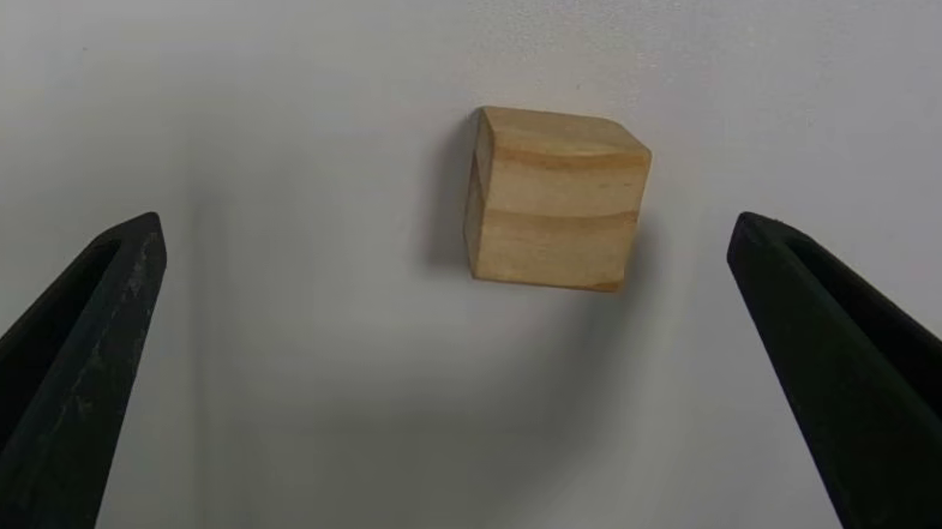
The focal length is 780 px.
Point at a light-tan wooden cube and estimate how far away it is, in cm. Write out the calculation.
Position in the image: (557, 198)
Opposite edges: (546, 286), (564, 114)
Size in the image = sqrt((564 - 546)^2 + (286 - 114)^2) = 173 px
Actual size: about 3.0 cm
Distance from the camera = focal length * actual size / size in the image = 780 * 3.0 / 173 = 13.5 cm
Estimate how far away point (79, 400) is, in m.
0.086
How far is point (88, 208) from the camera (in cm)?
15.0
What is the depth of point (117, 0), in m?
0.135
